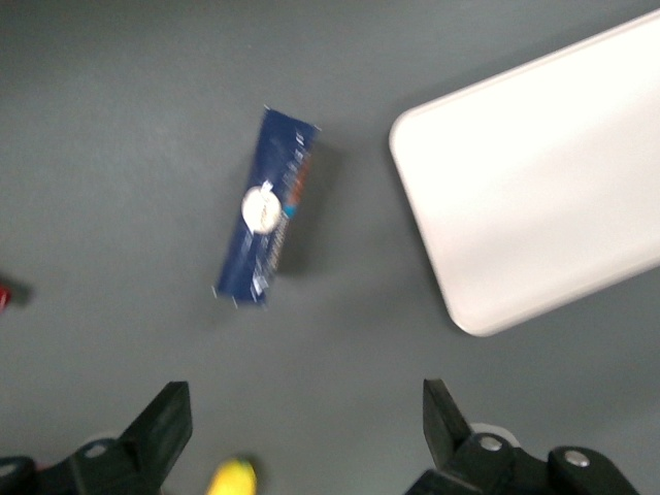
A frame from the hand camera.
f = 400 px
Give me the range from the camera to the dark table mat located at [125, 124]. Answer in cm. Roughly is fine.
37 centimetres
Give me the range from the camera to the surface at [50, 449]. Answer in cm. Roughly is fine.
44 centimetres
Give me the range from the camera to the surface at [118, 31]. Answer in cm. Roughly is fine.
35 centimetres
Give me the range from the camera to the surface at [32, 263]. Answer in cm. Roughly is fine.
39 centimetres
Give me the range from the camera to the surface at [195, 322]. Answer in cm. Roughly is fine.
42 centimetres
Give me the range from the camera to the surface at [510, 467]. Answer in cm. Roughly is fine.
10 centimetres
